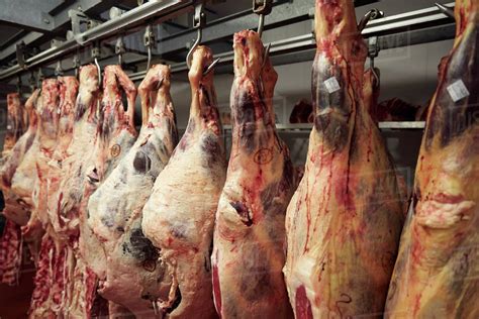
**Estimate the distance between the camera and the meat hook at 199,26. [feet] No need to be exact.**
approximately 8 ft

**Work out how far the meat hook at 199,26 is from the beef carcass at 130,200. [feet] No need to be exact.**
approximately 2 ft

